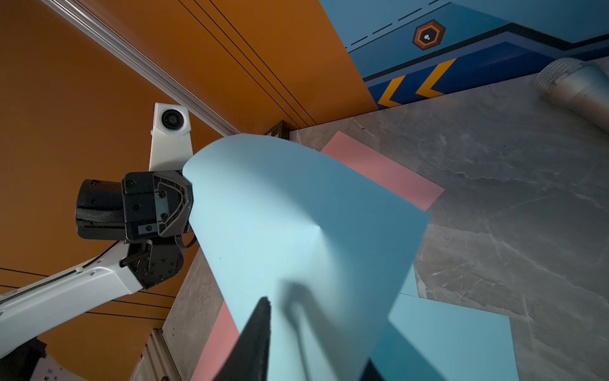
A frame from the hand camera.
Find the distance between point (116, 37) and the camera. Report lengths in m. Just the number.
0.642

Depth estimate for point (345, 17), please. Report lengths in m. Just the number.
0.379

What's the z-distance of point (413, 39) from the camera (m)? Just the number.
0.369

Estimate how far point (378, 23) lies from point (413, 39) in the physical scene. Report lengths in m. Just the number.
0.067

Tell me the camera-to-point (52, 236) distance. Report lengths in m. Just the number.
0.580

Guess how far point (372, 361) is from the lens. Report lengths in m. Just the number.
0.066

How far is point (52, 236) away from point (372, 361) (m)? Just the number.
0.866

